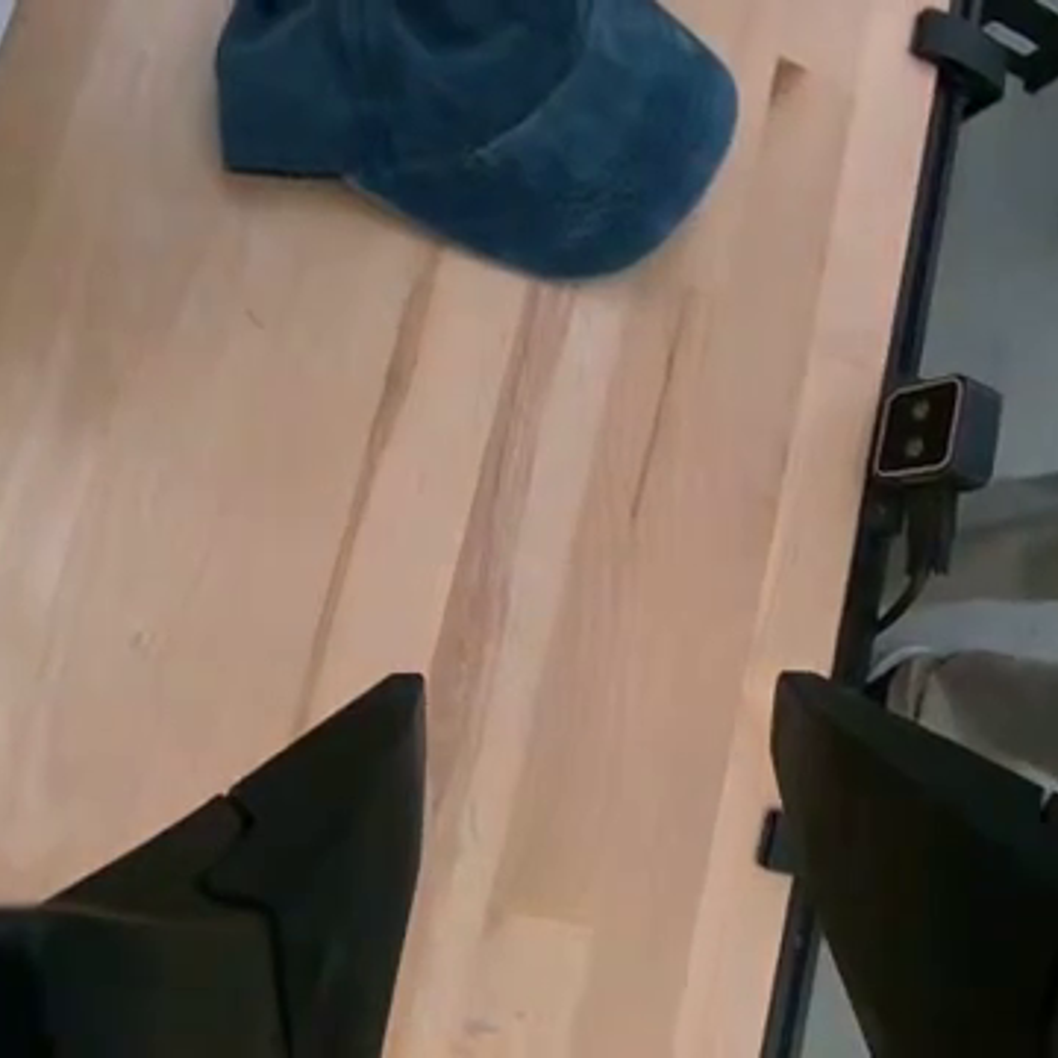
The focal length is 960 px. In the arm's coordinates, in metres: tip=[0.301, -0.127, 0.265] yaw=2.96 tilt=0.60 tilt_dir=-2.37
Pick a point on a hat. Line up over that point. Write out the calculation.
Hat: at (515, 116)
Spot straight below the gripper: (273, 677)
Offset right in the picture ≈ 0.077 m
Offset up in the picture ≈ 0.212 m
Picture right, in the arm's axes = (cos(yaw), sin(yaw)) = (cos(2.96), sin(2.96)) = (-0.984, 0.181)
Picture up, in the arm's axes = (-sin(yaw), cos(yaw)) = (-0.181, -0.984)
Move = offset right × picture right + offset up × picture up = 0.077 × (-0.984, 0.181) + 0.212 × (-0.181, -0.984) = (-0.114, -0.195) m
Goal = tip + move = (0.301, -0.127) + (-0.114, -0.195) = (0.187, -0.322) m
Distance to move = √((-0.114)² + (-0.195)²) = 0.226 m
Lined up already (within 0.02 m)? 0.226 ≥ 0.02, so no
